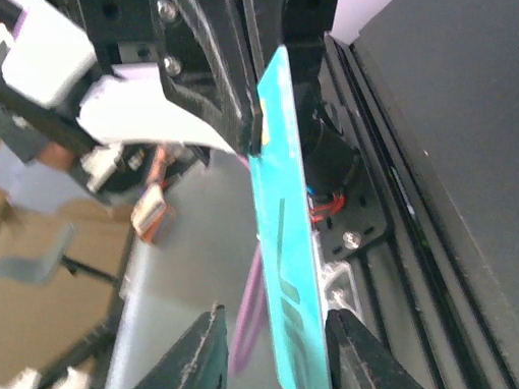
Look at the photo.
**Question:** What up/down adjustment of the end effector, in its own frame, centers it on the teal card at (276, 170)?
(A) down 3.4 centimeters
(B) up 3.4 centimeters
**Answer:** B

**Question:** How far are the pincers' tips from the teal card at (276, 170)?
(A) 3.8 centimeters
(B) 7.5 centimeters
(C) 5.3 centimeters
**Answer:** A

